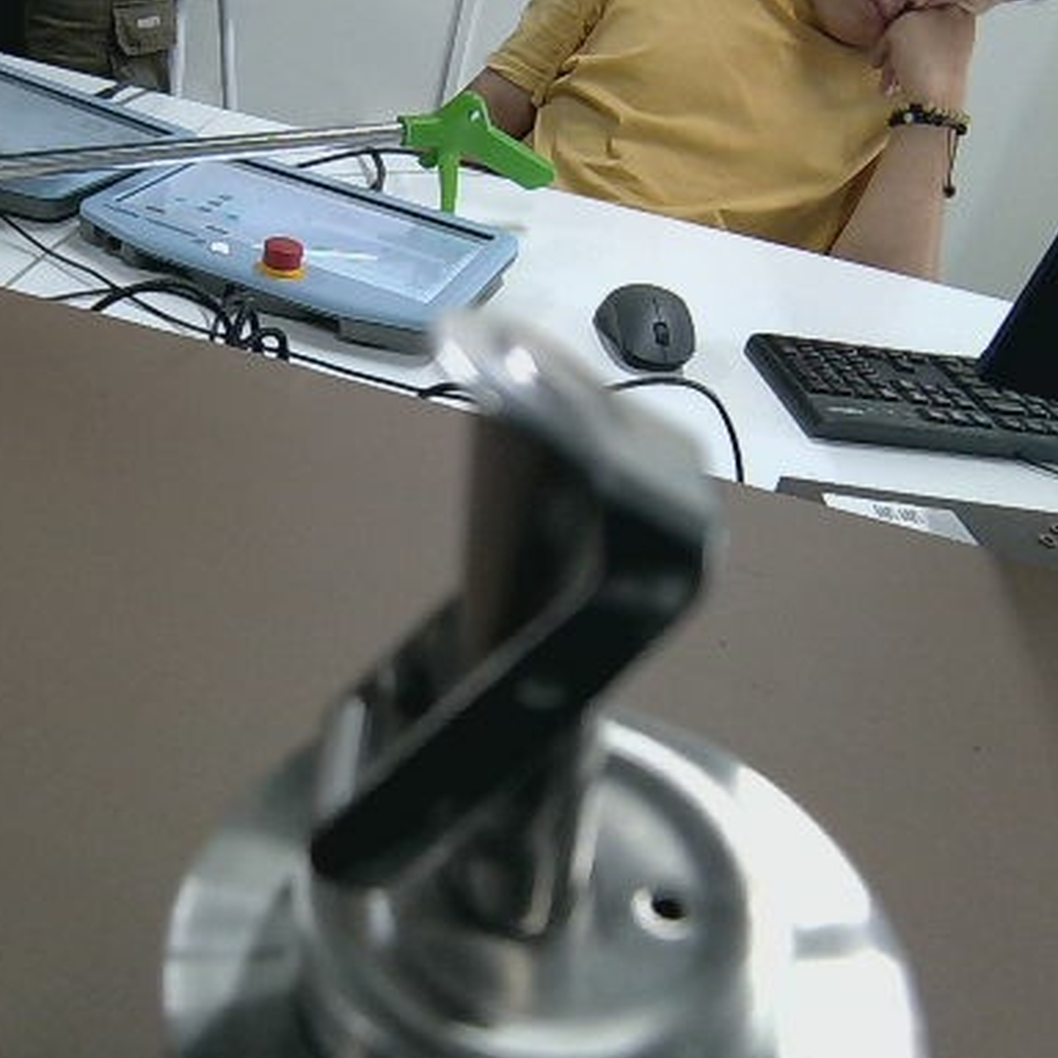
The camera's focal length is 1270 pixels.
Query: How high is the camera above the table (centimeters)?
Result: It's 30.5 cm up.
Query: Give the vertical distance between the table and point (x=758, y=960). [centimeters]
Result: It's 17.6 cm up.
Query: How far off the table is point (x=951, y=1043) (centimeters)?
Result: It's 0.0 cm up.
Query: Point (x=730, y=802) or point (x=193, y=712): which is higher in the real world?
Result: It's point (x=730, y=802).
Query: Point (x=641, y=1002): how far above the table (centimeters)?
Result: It's 17.5 cm up.
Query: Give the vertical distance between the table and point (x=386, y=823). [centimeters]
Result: Its height is 18.4 cm.
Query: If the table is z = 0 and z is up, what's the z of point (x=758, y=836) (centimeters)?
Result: Its height is 17.8 cm.
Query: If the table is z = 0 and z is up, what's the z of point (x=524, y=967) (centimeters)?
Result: Its height is 17.4 cm.
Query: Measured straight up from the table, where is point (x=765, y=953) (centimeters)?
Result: Its height is 17.6 cm.
